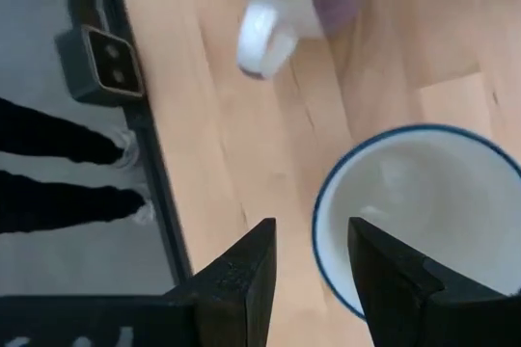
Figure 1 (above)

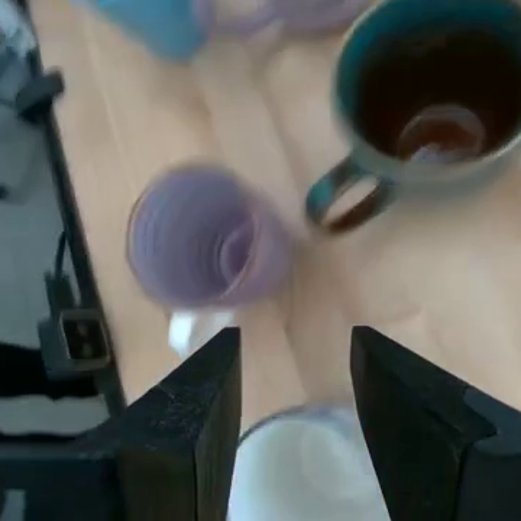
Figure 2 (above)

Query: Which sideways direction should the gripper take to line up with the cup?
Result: right
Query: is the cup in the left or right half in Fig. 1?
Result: right
